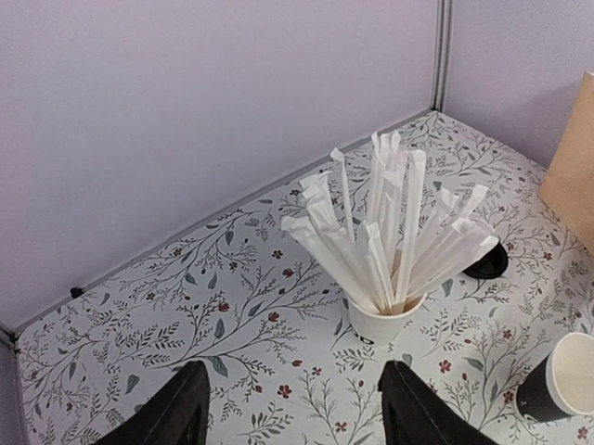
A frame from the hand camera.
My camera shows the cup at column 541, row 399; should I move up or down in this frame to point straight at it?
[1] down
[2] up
1
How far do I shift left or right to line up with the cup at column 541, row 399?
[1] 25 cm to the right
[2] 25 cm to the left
1
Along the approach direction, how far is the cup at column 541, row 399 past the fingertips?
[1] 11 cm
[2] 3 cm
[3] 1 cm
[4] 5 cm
4
